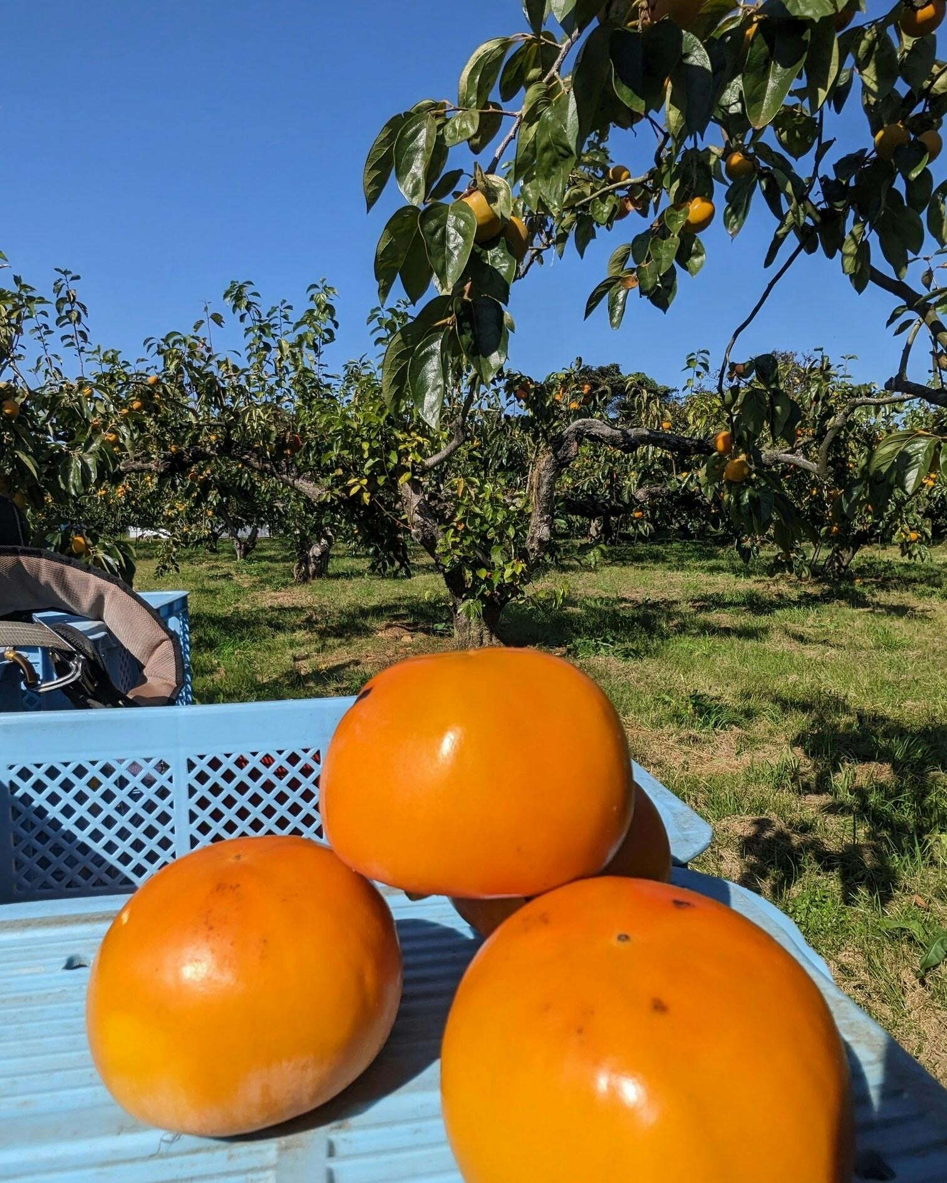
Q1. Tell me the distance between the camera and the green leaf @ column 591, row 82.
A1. Approx. 44.5 inches.

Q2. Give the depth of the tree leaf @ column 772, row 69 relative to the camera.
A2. Approx. 47.6 inches.

